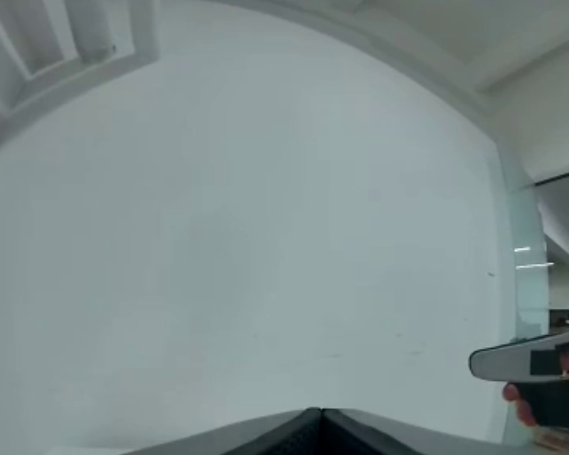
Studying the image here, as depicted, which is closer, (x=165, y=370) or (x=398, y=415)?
(x=165, y=370)

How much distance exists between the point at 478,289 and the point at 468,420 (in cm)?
73.8

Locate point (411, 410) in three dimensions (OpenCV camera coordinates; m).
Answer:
(0.510, 0.731, 0.708)

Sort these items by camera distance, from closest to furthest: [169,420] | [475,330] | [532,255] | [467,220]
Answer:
[169,420] < [475,330] < [467,220] < [532,255]

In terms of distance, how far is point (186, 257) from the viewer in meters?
0.666

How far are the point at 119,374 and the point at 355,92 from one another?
1.378 metres

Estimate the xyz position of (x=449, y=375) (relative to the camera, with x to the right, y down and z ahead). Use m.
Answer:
(0.762, 0.655, 0.811)

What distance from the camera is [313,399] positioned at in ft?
2.076

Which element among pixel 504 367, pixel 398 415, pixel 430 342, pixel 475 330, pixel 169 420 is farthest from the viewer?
pixel 475 330

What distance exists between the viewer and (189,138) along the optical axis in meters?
0.772

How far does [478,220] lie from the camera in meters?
1.155

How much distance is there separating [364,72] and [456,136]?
0.691 meters

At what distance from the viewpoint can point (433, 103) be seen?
131.4 cm

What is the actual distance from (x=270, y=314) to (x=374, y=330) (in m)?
0.390

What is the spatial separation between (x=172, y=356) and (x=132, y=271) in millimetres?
254

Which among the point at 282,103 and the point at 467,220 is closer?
the point at 282,103

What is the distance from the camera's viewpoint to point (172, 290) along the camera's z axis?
0.627 metres

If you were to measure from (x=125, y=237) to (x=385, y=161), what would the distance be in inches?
38.95

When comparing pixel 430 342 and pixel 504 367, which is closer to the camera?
pixel 504 367

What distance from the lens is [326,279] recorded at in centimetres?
76.9

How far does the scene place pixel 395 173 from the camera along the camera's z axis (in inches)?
39.54

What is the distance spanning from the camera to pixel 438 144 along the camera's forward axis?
1.192 meters

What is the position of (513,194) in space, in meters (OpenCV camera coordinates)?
(1.620, -0.344, 1.340)
